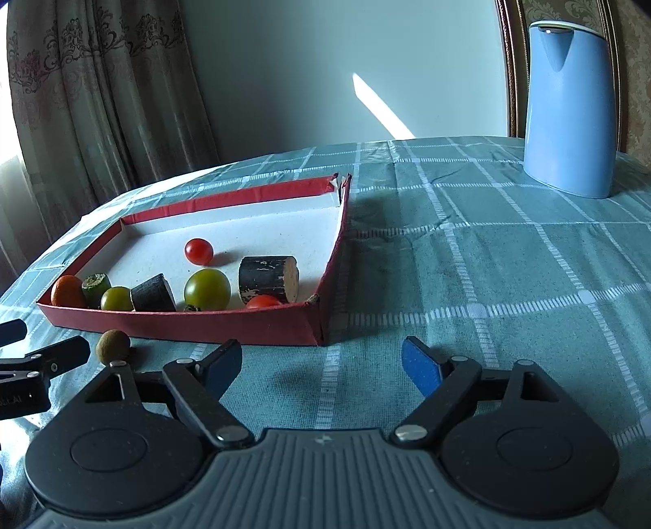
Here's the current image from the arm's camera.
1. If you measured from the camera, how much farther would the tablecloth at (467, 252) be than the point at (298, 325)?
5.3 cm.
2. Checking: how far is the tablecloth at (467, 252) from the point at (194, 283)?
Roughly 19.9 cm.
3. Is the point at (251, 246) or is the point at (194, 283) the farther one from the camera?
The farther one is the point at (251, 246).
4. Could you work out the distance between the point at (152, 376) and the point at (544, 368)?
approx 17.7 cm
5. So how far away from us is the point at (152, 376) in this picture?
That's 8.5 cm.
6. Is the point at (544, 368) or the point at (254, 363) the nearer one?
Should be the point at (544, 368).
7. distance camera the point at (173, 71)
I'd say 96.0 cm.
